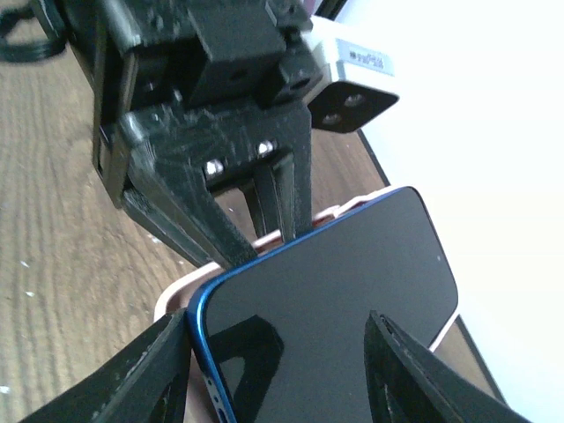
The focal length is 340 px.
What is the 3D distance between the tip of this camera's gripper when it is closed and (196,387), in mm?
29

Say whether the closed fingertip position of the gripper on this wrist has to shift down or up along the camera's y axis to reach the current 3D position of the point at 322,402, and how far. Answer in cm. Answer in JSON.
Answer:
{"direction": "down", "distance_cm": 2.3}

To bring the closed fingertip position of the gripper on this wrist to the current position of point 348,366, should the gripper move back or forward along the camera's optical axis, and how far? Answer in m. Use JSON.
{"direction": "forward", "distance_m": 0.020}

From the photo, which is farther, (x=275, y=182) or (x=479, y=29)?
(x=479, y=29)

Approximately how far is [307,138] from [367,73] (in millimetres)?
46

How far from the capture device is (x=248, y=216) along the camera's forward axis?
1.351 feet

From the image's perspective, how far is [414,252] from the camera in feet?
0.539

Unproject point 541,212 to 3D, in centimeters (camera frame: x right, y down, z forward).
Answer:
(32.5, 0.2, 42.3)

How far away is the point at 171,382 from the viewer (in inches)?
3.02

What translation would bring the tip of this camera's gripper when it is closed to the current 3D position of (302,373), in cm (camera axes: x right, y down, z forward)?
(0.5, 1.3, 0.5)

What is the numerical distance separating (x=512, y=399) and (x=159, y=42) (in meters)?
0.614

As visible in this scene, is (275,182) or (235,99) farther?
(275,182)

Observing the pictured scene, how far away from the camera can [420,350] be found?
0.073 metres

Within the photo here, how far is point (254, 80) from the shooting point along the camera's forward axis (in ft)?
0.352

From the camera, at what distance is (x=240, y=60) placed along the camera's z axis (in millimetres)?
92

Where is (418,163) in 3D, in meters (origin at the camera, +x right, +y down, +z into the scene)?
(0.224, -0.078, 0.558)

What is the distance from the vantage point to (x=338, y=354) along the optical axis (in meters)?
0.113

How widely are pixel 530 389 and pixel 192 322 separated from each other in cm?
55.9

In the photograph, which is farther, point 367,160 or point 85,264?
point 367,160

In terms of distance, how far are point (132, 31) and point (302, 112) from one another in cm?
6.4

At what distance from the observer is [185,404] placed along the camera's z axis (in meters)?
0.086

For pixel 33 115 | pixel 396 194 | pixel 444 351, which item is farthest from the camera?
pixel 444 351

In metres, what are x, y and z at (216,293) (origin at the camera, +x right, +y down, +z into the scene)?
(-0.017, 0.021, 0.090)

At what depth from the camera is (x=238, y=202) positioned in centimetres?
41.5

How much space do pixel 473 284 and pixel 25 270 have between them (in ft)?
1.800

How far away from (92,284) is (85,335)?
43 mm

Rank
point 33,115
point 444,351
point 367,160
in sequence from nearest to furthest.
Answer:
point 33,115 < point 444,351 < point 367,160
